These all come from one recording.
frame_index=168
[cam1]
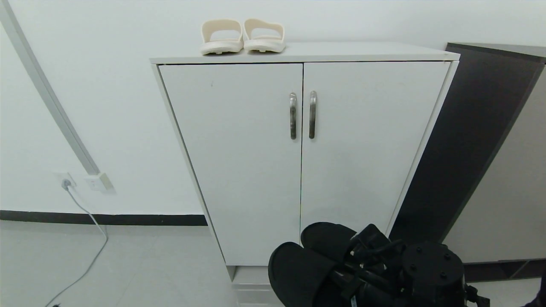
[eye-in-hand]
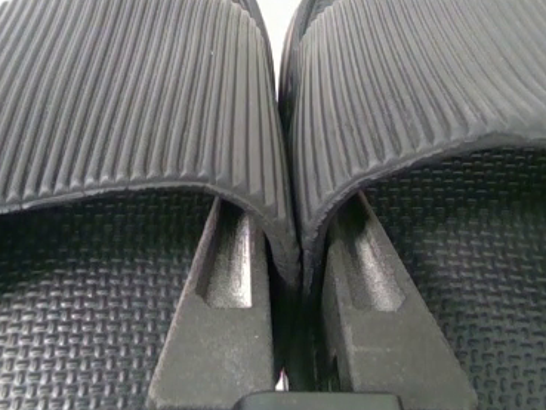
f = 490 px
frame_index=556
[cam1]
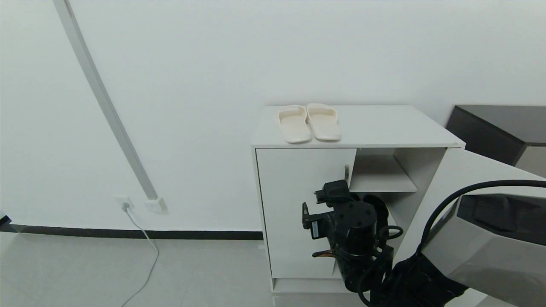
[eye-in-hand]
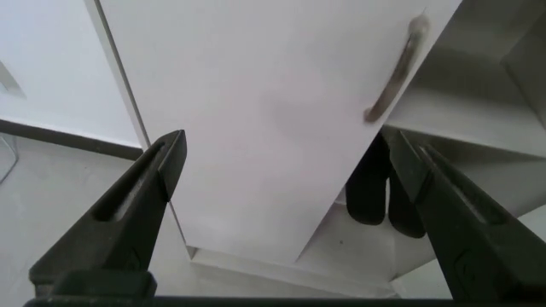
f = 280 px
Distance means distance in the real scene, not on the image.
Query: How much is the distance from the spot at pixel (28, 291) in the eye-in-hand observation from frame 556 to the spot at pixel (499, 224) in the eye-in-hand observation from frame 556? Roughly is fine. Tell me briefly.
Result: 85 cm
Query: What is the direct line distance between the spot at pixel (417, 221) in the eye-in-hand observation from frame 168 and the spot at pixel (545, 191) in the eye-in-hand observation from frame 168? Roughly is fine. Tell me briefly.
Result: Estimated: 3 cm.
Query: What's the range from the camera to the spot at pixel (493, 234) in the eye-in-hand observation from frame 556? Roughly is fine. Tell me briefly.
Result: That's 7 cm.
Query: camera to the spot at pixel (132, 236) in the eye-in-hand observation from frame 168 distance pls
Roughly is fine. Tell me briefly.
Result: Around 11 cm.
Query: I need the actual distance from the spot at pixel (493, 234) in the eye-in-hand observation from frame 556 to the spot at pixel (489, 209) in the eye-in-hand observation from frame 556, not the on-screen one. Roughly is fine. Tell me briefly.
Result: It's about 1 cm.
